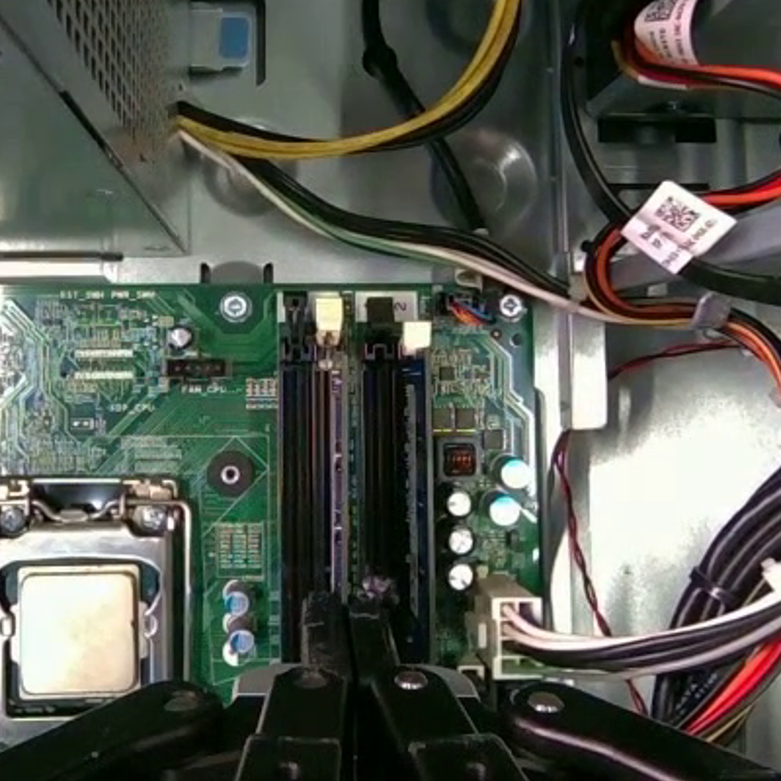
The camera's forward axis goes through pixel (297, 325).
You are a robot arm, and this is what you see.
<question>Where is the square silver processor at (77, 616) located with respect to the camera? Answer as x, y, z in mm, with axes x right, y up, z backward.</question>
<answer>(-56, -73, -194)</answer>
